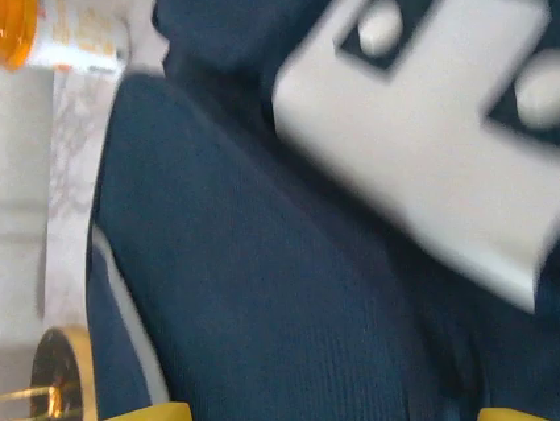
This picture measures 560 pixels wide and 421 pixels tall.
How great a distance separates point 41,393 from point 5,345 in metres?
0.165

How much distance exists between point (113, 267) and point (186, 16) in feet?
0.410

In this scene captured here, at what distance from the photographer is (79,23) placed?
1.622ft

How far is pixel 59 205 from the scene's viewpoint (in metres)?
0.644

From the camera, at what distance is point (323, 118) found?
16.6 cm

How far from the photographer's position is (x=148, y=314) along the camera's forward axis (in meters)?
0.233

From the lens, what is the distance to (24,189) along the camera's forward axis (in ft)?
2.406

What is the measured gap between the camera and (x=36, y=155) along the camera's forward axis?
29.38 inches

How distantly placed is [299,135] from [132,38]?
41.2 cm

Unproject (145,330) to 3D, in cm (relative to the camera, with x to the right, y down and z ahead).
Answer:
(-5.8, 5.3, 23.2)

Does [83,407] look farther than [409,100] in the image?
Yes

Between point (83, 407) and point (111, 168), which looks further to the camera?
point (83, 407)

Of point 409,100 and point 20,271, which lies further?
point 20,271

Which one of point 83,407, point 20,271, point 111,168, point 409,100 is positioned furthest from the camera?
point 20,271

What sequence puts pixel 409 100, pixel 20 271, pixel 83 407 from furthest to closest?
pixel 20 271
pixel 83 407
pixel 409 100

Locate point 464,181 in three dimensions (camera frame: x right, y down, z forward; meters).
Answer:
(0.047, -0.007, 0.128)

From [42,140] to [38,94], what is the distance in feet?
0.207

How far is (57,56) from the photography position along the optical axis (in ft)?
1.602

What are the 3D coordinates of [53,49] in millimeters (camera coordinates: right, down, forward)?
(-198, -141, 482)

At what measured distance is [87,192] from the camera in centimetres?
58.6

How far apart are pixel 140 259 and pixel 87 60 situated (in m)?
0.333

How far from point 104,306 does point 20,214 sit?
52.7 centimetres

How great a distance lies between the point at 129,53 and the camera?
53.1 cm
